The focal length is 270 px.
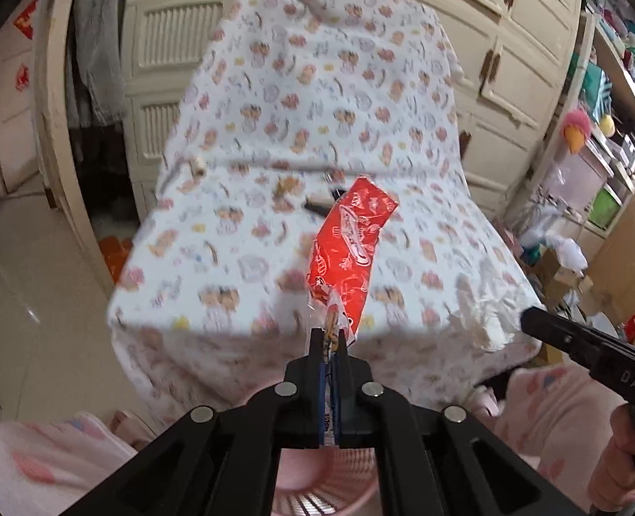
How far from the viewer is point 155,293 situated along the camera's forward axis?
0.218 m

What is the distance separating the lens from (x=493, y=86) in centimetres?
54.9

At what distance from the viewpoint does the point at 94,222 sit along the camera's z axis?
0.857 m

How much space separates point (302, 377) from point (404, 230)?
326 mm

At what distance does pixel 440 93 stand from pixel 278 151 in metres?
0.371

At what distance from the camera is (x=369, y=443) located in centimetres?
6.3

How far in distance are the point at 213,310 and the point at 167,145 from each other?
1.007 ft

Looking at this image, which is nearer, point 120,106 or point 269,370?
point 269,370

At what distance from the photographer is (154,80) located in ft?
1.419

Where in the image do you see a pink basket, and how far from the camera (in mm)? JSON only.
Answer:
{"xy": [320, 490], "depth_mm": 364}

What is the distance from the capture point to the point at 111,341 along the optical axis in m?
0.196

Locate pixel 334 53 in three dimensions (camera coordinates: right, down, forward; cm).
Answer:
(2.8, -37.8, 38.9)

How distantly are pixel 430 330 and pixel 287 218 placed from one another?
217mm

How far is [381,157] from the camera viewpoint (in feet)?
1.515

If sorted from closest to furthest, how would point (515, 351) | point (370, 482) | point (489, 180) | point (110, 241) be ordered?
1. point (370, 482)
2. point (515, 351)
3. point (110, 241)
4. point (489, 180)

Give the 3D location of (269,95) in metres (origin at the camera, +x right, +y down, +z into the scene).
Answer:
(-0.086, -0.290, 0.410)

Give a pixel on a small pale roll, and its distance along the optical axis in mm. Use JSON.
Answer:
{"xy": [197, 167], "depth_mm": 372}

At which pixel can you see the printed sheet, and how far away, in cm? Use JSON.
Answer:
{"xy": [255, 220], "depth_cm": 32.5}

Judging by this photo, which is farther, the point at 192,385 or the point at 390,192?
the point at 390,192

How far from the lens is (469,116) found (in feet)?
2.074
